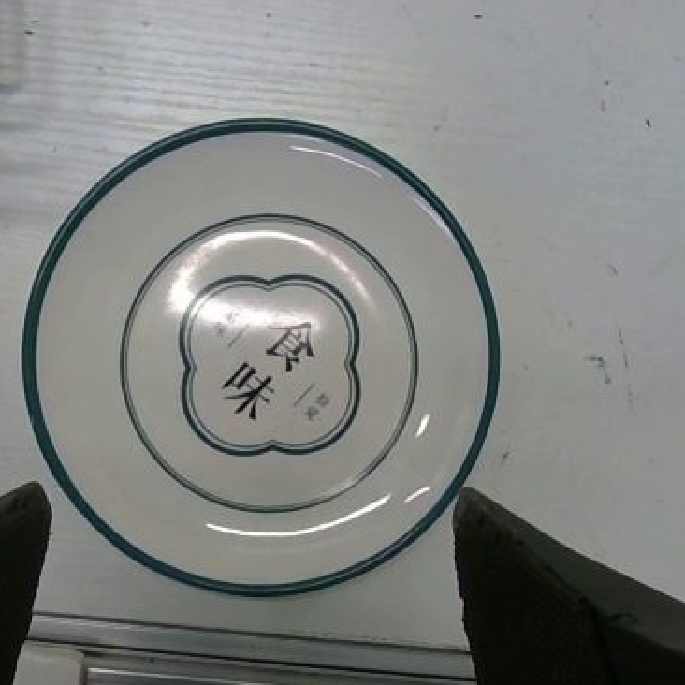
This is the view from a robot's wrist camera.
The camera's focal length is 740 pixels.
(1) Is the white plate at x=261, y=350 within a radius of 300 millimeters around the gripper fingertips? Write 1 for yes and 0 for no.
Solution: 1
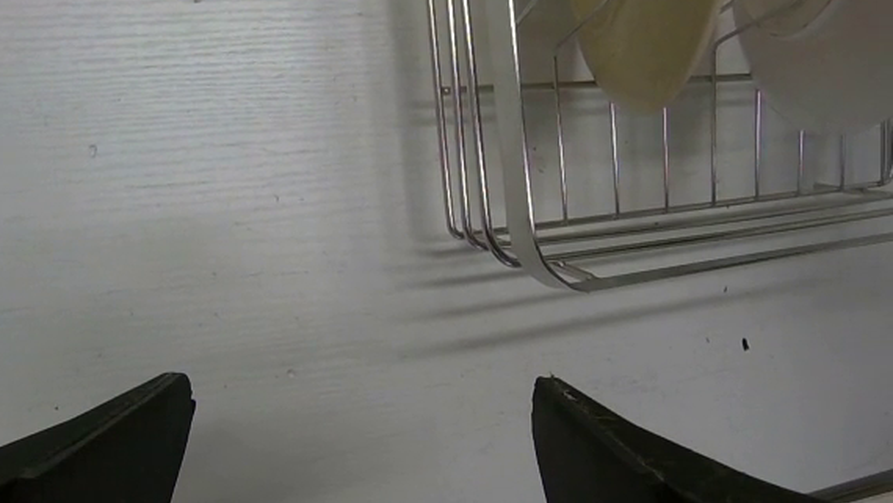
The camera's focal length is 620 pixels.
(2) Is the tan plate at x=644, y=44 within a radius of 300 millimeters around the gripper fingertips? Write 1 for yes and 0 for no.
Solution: 1
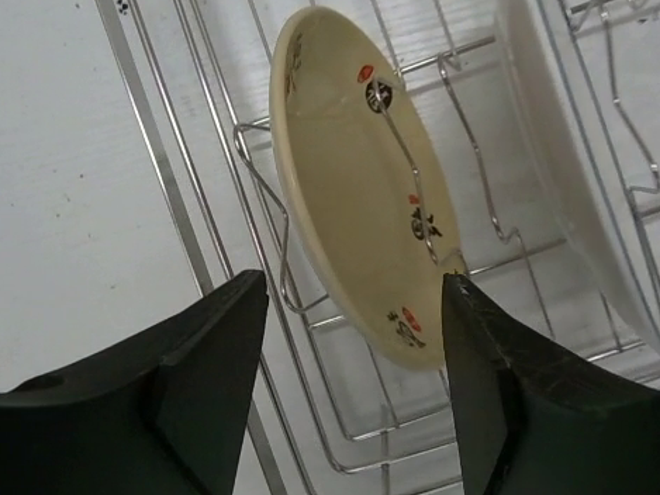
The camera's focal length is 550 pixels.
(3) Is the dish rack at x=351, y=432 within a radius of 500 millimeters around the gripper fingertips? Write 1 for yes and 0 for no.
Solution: 1
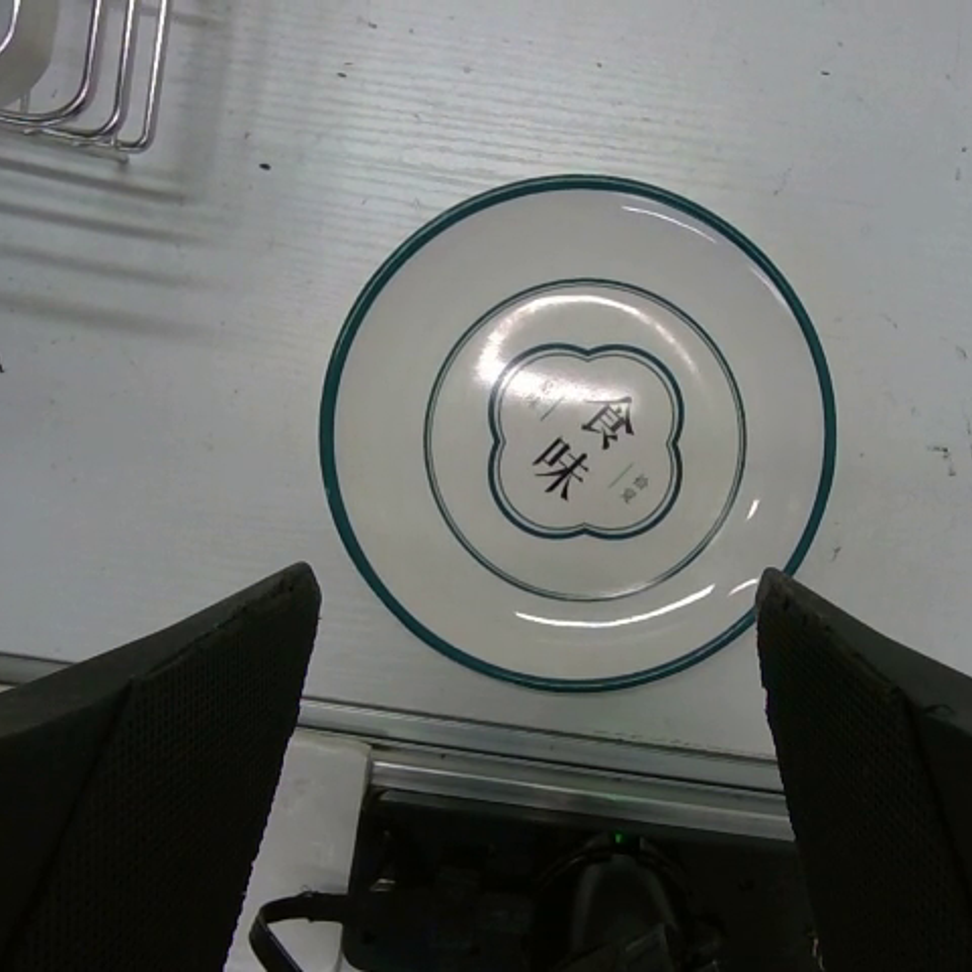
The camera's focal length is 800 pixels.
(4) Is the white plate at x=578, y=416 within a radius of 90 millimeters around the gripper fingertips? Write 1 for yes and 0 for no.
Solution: 0
